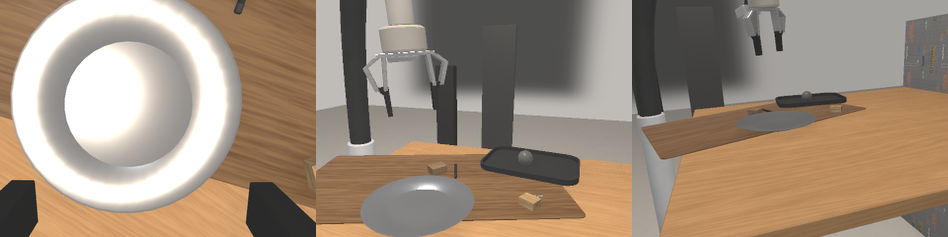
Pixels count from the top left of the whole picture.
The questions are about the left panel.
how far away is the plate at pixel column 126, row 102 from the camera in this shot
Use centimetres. approx. 30 cm
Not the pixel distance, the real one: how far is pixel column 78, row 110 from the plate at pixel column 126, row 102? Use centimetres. approx. 5 cm
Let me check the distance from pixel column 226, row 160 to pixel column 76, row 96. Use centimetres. approx. 18 cm
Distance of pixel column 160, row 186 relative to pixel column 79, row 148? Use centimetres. approx. 10 cm
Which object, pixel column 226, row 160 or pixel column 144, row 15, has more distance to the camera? pixel column 226, row 160
